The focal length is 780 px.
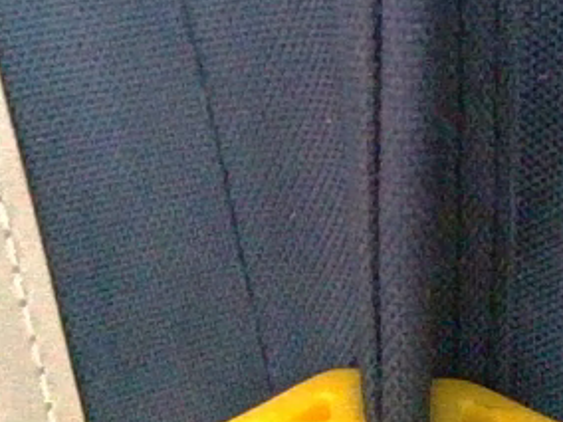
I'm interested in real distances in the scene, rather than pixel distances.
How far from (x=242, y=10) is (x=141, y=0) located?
0.012m

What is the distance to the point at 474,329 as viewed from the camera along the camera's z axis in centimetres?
9.3

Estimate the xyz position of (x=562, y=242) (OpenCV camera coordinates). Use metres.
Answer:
(0.034, 0.004, 0.092)

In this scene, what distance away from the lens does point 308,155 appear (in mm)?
94

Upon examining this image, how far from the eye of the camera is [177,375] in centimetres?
11.0

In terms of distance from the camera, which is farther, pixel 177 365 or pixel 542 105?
pixel 177 365

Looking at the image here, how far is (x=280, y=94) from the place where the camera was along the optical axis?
93 mm

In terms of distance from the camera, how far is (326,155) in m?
0.093

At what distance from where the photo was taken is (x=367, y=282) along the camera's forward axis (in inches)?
2.97

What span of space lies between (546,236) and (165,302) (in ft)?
0.162

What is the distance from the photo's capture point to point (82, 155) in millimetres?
99

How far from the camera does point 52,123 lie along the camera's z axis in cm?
9.8

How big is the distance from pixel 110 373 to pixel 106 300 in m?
0.011

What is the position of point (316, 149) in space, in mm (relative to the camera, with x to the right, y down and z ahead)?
(4, -7, 93)

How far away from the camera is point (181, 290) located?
0.105m

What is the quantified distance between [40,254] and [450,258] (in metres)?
0.052

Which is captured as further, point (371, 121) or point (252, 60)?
point (252, 60)

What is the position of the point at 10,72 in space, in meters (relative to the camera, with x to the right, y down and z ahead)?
(-0.032, -0.017, 0.096)

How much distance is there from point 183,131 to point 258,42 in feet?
0.049

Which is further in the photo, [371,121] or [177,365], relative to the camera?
[177,365]

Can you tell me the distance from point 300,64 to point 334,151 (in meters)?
0.011
